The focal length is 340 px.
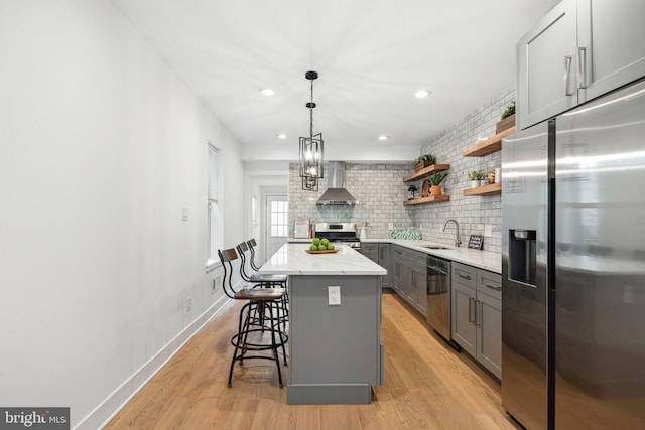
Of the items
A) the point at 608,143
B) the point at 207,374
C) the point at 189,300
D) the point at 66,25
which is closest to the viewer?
the point at 608,143

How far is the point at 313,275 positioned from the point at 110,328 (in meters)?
1.32

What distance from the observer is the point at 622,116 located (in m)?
1.40

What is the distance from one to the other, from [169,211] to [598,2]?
319 cm

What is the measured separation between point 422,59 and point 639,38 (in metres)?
1.75

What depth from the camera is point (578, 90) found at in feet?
5.41

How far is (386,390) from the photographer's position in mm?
2510

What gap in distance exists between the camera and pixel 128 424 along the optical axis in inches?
80.9

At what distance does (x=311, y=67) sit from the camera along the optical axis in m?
3.07

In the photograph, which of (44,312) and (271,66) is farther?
(271,66)

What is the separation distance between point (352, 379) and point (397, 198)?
464cm

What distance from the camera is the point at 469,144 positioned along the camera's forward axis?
4348mm

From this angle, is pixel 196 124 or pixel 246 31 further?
pixel 196 124

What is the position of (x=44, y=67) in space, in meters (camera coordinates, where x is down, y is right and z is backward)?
(-0.70, -1.32, -1.61)

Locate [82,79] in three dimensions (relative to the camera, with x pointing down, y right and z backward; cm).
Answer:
(-75, -132, -186)

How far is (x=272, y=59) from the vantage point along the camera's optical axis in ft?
9.57

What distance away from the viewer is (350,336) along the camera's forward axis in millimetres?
2334

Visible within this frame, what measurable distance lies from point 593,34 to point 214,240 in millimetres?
4461

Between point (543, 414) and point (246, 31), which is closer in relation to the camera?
point (543, 414)

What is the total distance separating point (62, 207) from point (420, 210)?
538cm

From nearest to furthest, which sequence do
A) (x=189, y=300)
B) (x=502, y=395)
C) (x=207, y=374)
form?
(x=502, y=395), (x=207, y=374), (x=189, y=300)

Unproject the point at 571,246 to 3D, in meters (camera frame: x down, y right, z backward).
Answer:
(0.15, 1.21, -1.64)

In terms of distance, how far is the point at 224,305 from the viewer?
487 cm
